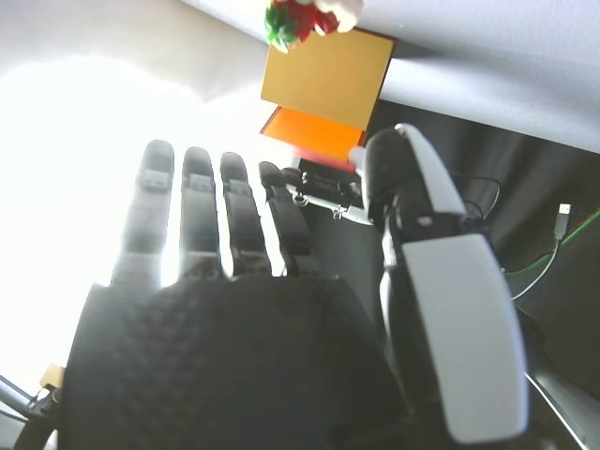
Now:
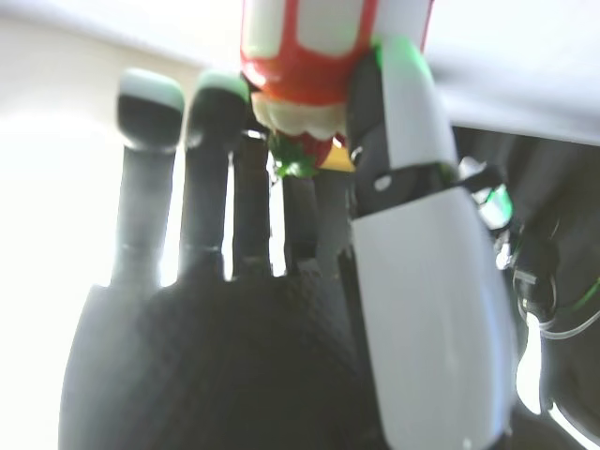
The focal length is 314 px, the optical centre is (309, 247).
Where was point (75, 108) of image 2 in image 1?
[130, 53]
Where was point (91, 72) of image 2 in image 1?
[147, 26]
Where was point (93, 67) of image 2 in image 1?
[150, 21]
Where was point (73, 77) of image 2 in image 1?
[133, 27]
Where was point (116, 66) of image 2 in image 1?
[169, 23]
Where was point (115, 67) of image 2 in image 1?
[168, 24]
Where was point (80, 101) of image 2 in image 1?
[134, 49]
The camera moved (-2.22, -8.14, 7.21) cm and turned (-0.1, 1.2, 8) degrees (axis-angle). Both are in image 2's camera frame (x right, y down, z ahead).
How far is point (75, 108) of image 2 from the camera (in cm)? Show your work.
In image 1: (130, 53)
Lens distortion: too large to triangulate
Estimated depth ≈ 42.1 cm
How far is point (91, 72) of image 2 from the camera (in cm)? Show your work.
In image 1: (147, 26)
Lens distortion: too large to triangulate
Estimated depth ≈ 41.8 cm
